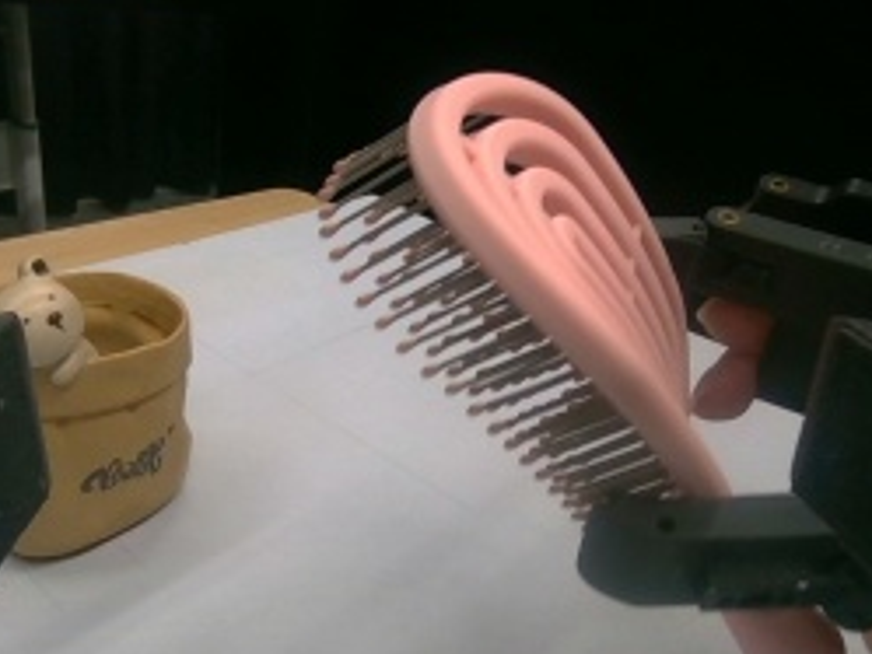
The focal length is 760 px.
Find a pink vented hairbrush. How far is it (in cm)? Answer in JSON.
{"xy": [488, 222], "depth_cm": 11.3}
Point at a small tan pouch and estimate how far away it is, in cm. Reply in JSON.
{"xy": [117, 431], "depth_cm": 25.5}
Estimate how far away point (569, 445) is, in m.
0.13
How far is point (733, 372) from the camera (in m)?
0.20
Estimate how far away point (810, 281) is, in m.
0.18
